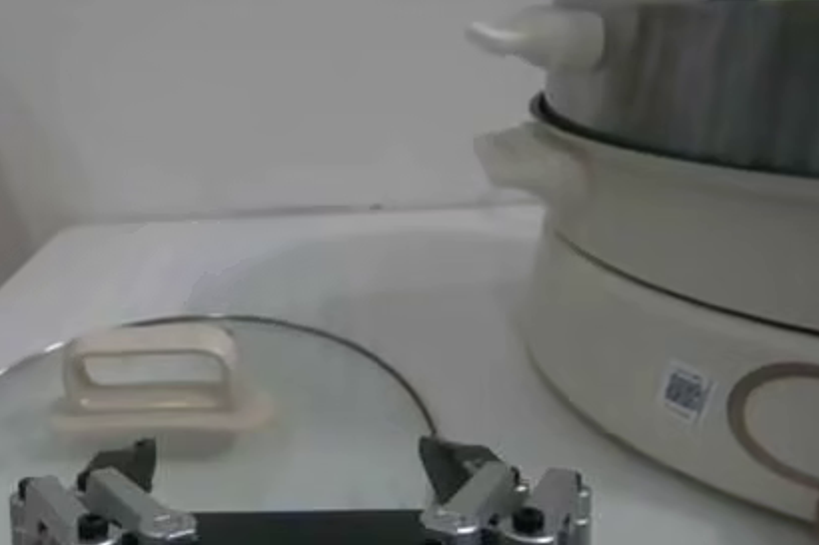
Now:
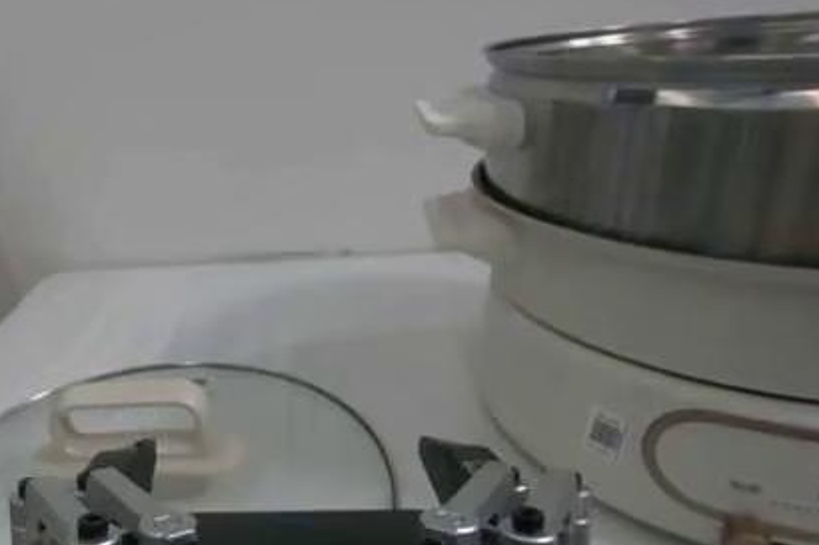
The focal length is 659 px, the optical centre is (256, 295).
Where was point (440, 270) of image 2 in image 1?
[478, 223]
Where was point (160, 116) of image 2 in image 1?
[182, 57]
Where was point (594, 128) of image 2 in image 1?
[692, 33]
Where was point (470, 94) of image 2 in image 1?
[535, 10]
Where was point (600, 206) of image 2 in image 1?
[693, 127]
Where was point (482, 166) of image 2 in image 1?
[542, 98]
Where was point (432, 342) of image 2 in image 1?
[472, 296]
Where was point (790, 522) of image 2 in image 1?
out of view
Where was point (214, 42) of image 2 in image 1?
out of view
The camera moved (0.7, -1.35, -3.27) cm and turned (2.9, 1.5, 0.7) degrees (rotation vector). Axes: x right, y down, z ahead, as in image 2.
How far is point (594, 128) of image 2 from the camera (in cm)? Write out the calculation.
Same point in image 1: (692, 33)
Lens distortion: small
Corrected for the turn = (692, 33) rotated by (-2.9, -1.5, -0.7) degrees = (657, 70)
Shift in x = 657 - 594 = 63 px
Pixels from centre = 657 - 256 = 401 px
Depth = (focal length × move right - pixels from centre × move ahead) / shift = (659 × 0.7 - 401 × (-3.27)) / 63 = (461.3 - (-1311.27)) / 63 = 1772.57 / 63 = 28.1 cm
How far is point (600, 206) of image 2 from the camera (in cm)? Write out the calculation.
Same point in image 1: (693, 127)
Lens distortion: small
Corrected for the turn = (693, 127) rotated by (-2.9, -1.5, -0.7) degrees = (662, 160)
Shift in x = 662 - 600 = 62 px
Pixels from centre = 662 - 256 = 406 px
Depth = (focal length × move right - pixels from centre × move ahead) / shift = (659 × 0.7 - 406 × (-3.27)) / 62 = (461.3 - (-1327.62)) / 62 = 1788.92 / 62 = 28.9 cm
